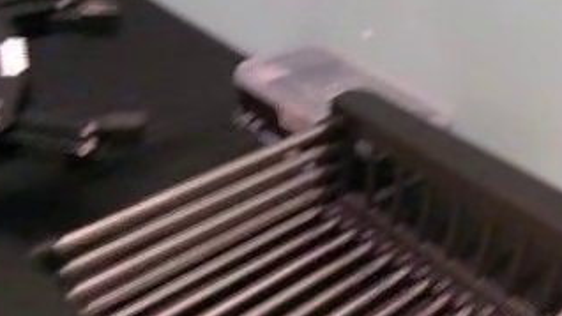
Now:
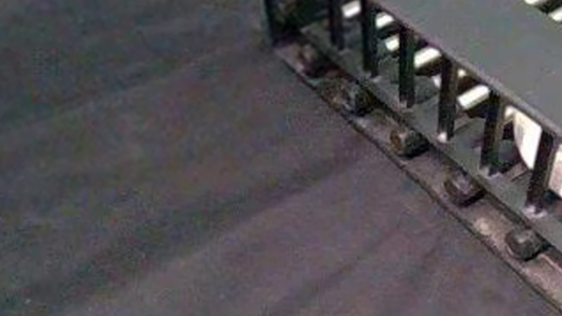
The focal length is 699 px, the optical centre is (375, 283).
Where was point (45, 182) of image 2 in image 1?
out of view
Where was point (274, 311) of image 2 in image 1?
out of view
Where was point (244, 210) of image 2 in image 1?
out of view
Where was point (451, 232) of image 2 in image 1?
out of view
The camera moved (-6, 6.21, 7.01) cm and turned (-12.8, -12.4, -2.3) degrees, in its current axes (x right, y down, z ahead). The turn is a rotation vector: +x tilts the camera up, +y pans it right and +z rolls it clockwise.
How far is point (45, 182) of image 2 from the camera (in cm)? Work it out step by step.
Same point in image 1: out of view, so can't triangulate
Depth: about 27.6 cm
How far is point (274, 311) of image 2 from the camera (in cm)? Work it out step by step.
Same point in image 1: out of view, so can't triangulate
Depth: about 23.4 cm
